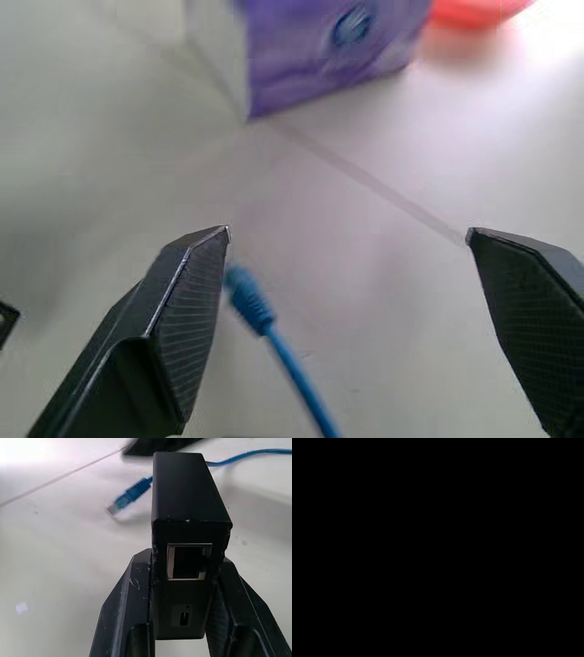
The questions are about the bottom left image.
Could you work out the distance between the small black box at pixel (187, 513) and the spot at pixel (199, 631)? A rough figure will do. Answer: 5 centimeters
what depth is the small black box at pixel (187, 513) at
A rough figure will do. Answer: 6 centimeters
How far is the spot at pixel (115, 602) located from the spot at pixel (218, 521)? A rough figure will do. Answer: 4 centimeters
